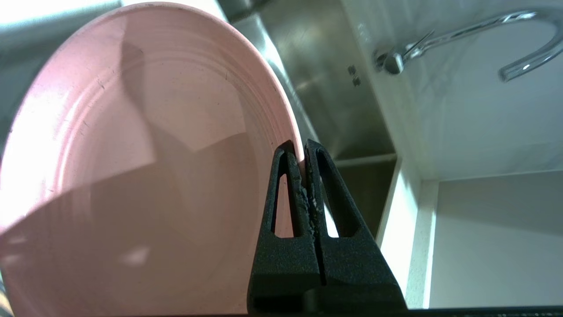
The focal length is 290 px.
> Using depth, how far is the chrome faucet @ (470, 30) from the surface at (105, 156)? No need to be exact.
Around 68 cm
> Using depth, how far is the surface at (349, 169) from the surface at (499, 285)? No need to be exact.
Around 43 cm
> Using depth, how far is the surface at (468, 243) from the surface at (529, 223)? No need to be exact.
Around 13 cm
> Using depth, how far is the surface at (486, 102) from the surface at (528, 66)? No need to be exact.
Around 26 cm
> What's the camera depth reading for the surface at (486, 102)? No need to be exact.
Around 66 cm
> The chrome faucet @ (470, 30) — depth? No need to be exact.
Around 57 cm
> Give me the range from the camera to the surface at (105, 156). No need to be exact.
Around 19 cm
